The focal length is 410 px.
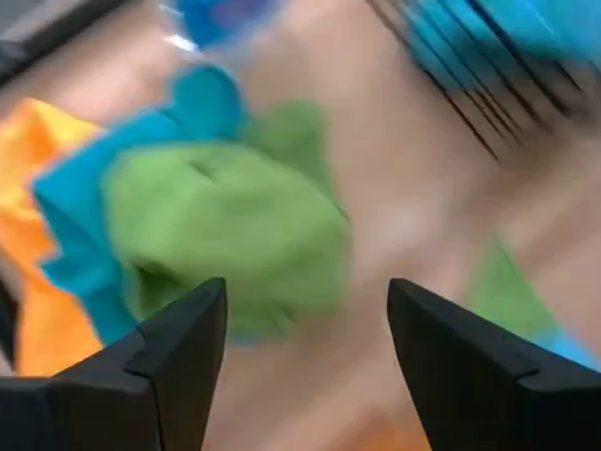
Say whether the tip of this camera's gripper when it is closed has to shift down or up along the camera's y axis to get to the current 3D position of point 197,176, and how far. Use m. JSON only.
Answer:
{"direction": "up", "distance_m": 0.054}

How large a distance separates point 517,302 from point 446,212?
91mm

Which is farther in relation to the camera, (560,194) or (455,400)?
(560,194)

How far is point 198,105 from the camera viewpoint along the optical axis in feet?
1.123

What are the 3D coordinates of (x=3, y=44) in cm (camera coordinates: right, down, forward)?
(-26.7, -16.3, 34.5)

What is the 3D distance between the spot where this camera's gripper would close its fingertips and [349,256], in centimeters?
23.9

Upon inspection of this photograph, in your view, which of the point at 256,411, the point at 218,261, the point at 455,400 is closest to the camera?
the point at 455,400

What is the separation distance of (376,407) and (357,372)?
31 mm

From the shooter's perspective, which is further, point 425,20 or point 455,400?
point 425,20

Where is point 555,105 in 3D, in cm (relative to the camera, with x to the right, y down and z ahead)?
(22.8, -10.7, 37.5)

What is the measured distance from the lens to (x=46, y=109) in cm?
33.3

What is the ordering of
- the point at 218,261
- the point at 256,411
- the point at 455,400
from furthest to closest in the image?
1. the point at 256,411
2. the point at 218,261
3. the point at 455,400

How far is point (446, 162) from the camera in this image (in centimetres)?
36.2

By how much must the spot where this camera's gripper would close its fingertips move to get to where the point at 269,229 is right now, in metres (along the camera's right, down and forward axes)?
(-0.026, -0.017, 0.179)

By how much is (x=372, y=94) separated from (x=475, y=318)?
319 mm

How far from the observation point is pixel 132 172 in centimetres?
27.4

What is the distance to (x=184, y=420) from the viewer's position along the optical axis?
0.232 ft

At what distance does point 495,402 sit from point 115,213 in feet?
0.842

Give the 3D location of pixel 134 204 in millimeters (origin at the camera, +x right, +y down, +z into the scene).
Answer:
(-111, -14, 264)

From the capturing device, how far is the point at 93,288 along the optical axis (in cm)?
26.9

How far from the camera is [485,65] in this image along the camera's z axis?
0.347 metres

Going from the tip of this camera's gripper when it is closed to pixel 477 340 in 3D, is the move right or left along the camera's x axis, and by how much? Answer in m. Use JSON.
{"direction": "right", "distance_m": 0.028}

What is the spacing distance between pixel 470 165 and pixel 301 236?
0.170 m

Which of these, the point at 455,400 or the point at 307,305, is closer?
the point at 455,400

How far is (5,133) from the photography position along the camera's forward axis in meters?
0.341

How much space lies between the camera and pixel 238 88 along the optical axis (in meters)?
0.360

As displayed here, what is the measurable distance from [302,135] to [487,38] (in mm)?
157
